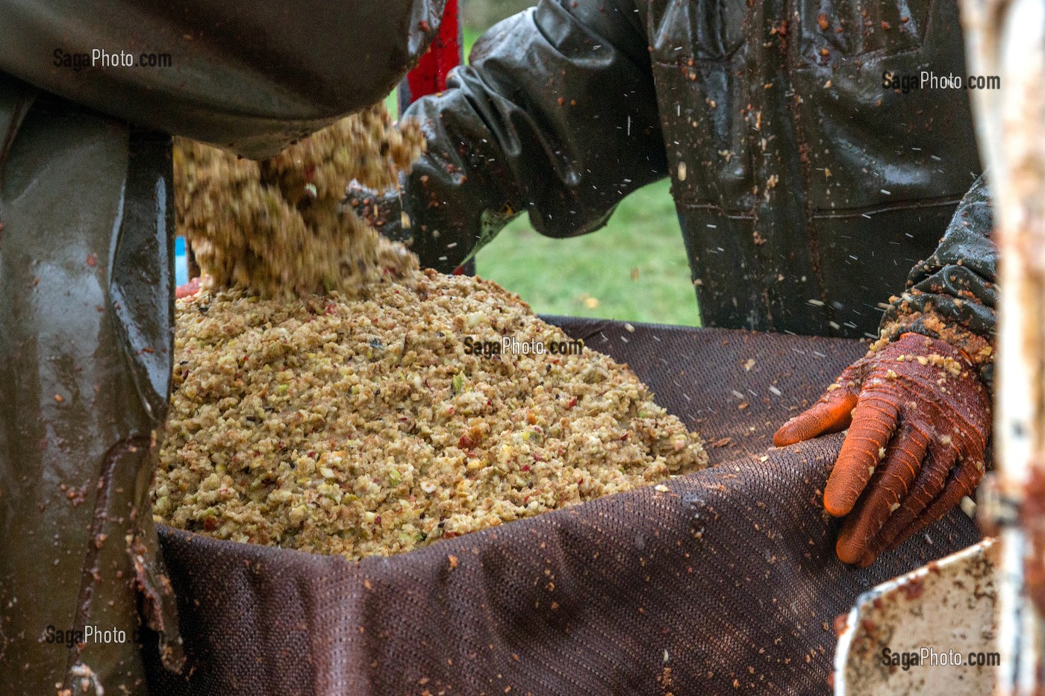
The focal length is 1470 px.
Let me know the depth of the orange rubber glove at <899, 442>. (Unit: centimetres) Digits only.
114.9

